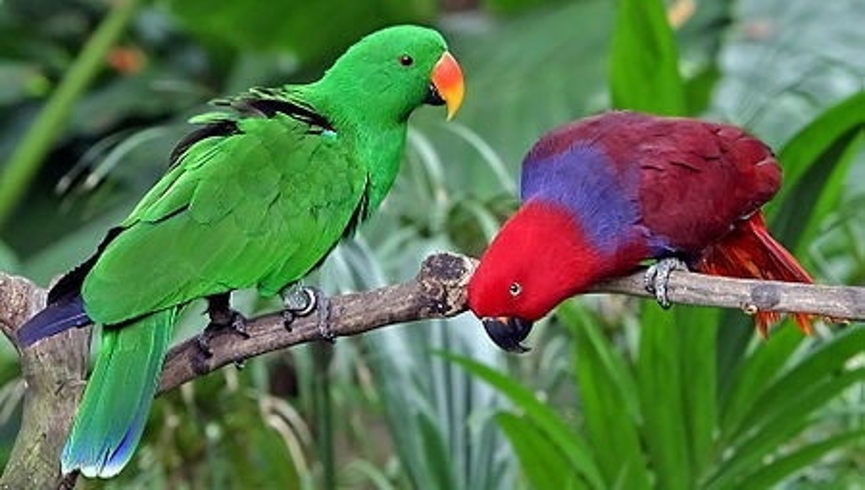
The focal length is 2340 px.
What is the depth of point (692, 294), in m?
1.335
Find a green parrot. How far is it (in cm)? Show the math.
Location: (241, 221)
Edge pixels: (64, 448), (429, 29)
Apparent size = sqrt((429 - 64)^2 + (448 - 29)^2) = 556 px
Physical size ≈ 34.6 cm
Distance from the camera = focal length * physical size / apparent size = 2340 * 34.6 / 556 = 145.6 cm
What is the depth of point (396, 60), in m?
1.545
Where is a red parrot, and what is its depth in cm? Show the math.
Location: (631, 216)
Edge pixels: (481, 258), (777, 177)
Apparent size = sqrt((777 - 481)^2 + (258 - 177)^2) = 307 px
Physical size ≈ 19.2 cm
Distance from the camera = focal length * physical size / apparent size = 2340 * 19.2 / 307 = 146.3 cm
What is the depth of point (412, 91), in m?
1.552
